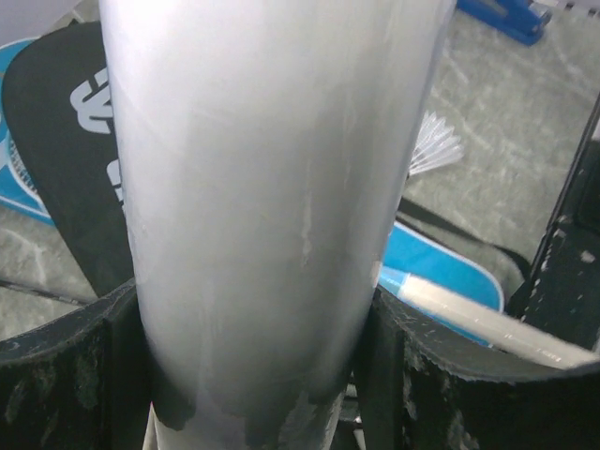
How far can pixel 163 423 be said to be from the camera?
0.360 ft

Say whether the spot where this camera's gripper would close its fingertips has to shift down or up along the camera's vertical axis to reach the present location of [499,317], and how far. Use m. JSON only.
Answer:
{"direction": "down", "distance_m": 0.057}

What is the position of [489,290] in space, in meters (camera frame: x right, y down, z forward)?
(0.168, 0.058, 0.368)

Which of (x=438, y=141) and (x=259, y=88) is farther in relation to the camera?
(x=438, y=141)

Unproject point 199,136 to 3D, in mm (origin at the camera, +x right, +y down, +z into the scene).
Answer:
(-15, -14, 61)

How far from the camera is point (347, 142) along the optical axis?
0.065m

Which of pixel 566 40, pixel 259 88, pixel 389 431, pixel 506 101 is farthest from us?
pixel 566 40

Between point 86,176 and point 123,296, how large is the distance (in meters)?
0.376

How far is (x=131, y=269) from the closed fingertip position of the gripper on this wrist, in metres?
0.275

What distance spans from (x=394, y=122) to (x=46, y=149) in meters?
0.476

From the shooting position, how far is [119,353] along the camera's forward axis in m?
0.093

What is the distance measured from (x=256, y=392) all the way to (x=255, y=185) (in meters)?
0.051

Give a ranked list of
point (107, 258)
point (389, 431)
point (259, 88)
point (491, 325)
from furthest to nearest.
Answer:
point (107, 258) > point (491, 325) > point (389, 431) > point (259, 88)

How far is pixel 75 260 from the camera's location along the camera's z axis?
0.389 metres

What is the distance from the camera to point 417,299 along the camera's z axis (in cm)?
35.3

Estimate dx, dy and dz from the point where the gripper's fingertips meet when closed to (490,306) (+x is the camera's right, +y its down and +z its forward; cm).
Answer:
(18.1, 5.2, 21.2)

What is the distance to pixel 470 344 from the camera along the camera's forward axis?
0.270 ft

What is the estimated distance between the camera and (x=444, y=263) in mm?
380

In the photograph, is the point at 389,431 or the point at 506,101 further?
the point at 506,101

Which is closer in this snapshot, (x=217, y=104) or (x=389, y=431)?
(x=217, y=104)

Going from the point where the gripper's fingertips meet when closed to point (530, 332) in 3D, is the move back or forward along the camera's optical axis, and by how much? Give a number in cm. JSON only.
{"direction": "forward", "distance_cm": 18.4}

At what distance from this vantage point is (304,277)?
75mm

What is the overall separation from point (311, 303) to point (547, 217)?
42.4cm

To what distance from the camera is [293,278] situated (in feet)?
0.246

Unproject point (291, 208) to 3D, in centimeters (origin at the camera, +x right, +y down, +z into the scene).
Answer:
(-0.2, -0.3, 6.7)

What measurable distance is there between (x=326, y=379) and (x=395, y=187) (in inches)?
1.96
